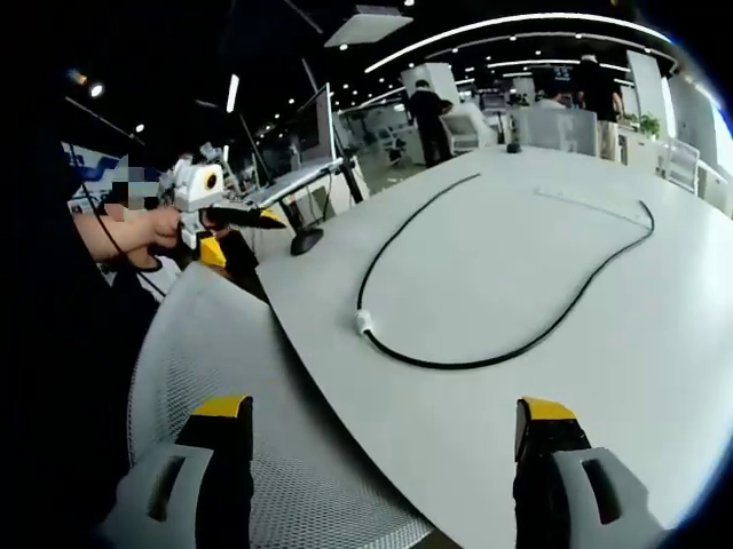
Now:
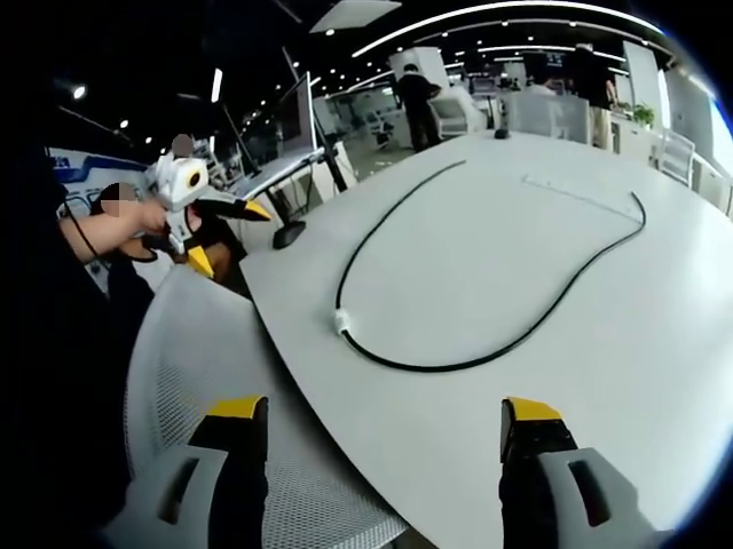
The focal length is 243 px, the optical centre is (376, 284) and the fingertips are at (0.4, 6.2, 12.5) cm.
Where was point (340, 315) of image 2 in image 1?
[362, 315]
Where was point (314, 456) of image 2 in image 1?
[332, 457]
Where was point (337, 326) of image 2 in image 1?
[359, 326]
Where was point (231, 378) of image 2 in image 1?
[246, 377]
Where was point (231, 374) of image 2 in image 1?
[246, 373]
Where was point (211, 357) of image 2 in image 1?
[223, 358]
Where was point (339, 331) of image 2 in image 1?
[361, 331]
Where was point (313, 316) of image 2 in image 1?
[333, 318]
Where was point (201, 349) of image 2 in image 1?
[214, 347]
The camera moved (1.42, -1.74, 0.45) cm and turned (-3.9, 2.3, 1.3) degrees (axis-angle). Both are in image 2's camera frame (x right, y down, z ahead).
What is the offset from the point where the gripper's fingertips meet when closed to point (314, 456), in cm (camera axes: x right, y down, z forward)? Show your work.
Match in image 1: (332, 457)
Lens distortion: too large to triangulate
Depth ~ 17.7 cm
Right of the camera ~ -5.7 cm
Down from the camera ~ 15.9 cm
From the fingertips = (right, down, depth) - fingertips = (-5.7, 15.9, 17.7) - (0.4, 6.2, 12.5) = (-6.1, 9.7, 5.2) cm
Between the fingers? no
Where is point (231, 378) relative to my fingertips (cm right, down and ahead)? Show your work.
Match in image 1: (246, 377)
Lens distortion: too large to triangulate
Depth ~ 24.0 cm
Right of the camera ~ -17.3 cm
Down from the camera ~ 11.3 cm
From the fingertips = (right, down, depth) - fingertips = (-17.3, 11.3, 24.0) - (0.4, 6.2, 12.5) = (-17.7, 5.1, 11.5) cm
Between the fingers? no
